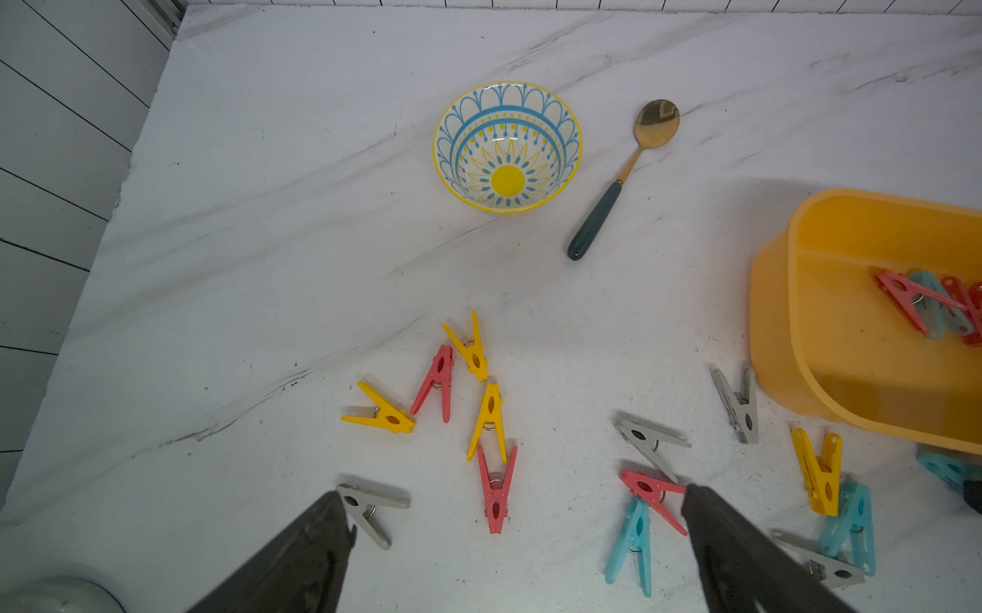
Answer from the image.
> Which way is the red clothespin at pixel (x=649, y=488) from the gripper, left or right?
right
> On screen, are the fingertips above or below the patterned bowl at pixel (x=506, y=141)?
below
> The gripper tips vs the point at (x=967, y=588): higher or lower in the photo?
higher
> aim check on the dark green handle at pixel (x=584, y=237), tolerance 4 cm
no
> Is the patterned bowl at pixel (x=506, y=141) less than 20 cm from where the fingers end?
no
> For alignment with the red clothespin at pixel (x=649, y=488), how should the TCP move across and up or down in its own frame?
10.7 cm to the right; 13.7 cm down
